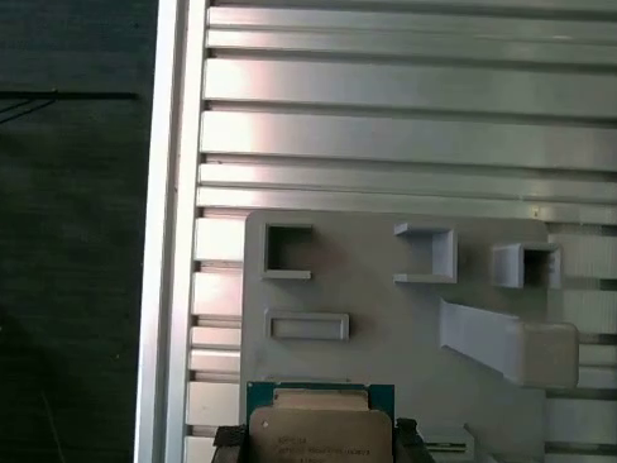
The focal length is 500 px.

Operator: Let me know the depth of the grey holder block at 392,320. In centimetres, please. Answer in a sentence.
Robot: Its depth is about 35.9cm.
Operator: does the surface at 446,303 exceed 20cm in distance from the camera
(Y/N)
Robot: Y
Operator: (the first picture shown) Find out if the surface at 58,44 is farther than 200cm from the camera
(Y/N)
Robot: N
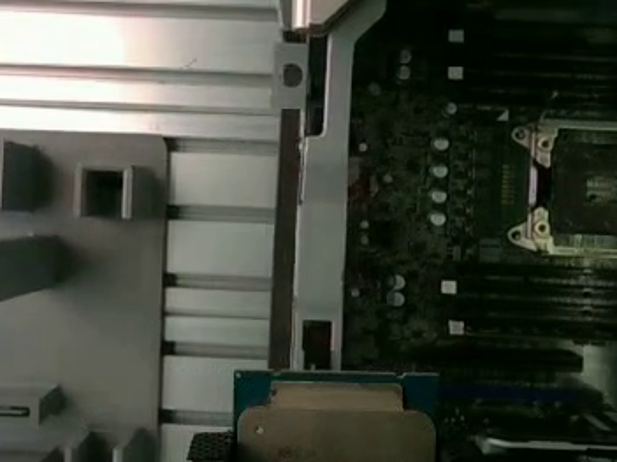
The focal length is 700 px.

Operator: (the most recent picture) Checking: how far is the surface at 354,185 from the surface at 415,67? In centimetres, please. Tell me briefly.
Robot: Close to 7.3cm.
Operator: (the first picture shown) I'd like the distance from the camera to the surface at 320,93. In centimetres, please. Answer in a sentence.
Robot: The camera is 37.6cm from the surface at 320,93.
